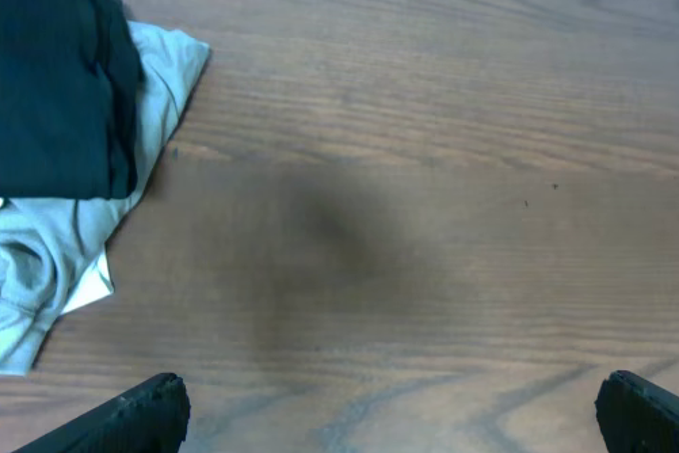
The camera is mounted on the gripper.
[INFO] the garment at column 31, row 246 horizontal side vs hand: Left
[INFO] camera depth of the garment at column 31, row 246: 25.9 cm
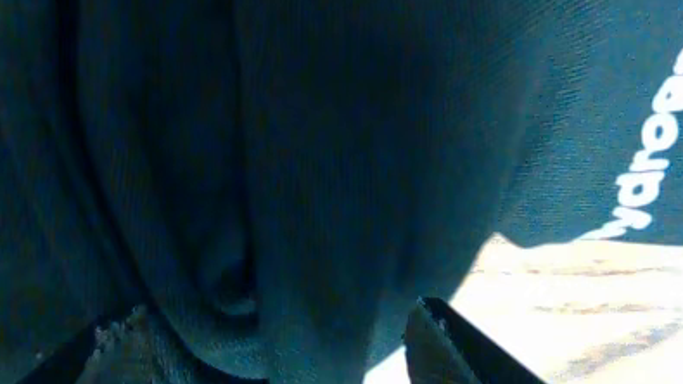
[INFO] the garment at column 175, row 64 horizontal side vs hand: Left
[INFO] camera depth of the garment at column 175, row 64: 10.6 cm
